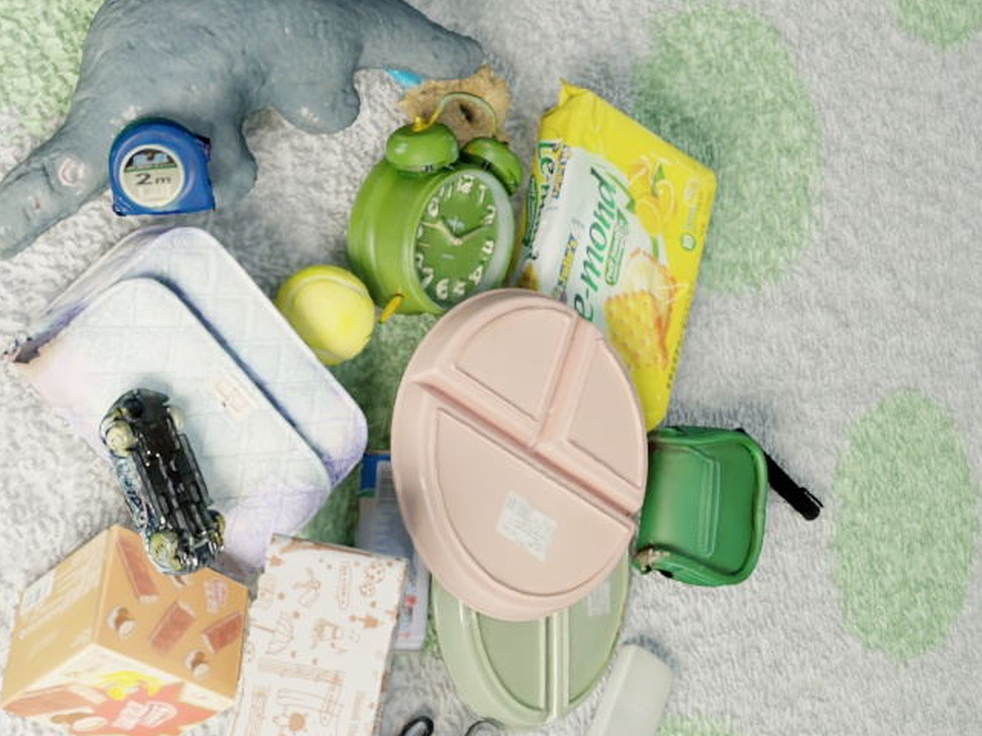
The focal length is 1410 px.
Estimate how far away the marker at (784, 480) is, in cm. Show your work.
Edge pixels: (757, 451), (822, 510)
True span across the line of sight ≈ 7.8 cm
Span in pixels = √((822 - 757)² + (510 - 451)²) = 88 px
Depth = focal length · true span / span in pixels = 1410 · 7.8 / 88 = 125.0 cm
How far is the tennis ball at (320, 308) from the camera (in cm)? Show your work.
Edge pixels: (296, 271), (360, 352)
True span across the line of sight ≈ 6.7 cm
Span in pixels = √((360 - 296)² + (352 - 271)²) = 103 px
Depth = focal length · true span / span in pixels = 1410 · 6.7 / 103 = 91.7 cm
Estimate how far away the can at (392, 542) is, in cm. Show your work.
Edge pixels: (361, 465), (423, 645)
True span across the line of sight ≈ 12.8 cm
Span in pixels = √((423 - 361)² + (645 - 465)²) = 190 px
Depth = focal length · true span / span in pixels = 1410 · 12.8 / 190 = 95.0 cm
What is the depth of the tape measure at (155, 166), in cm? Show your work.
Edge pixels: (108, 166), (208, 166)
True span across the line of sight ≈ 5.5 cm
Span in pixels = 208 - 108 = 100 px
Depth = focal length · true span / span in pixels = 1410 · 5.5 / 100 = 77.5 cm
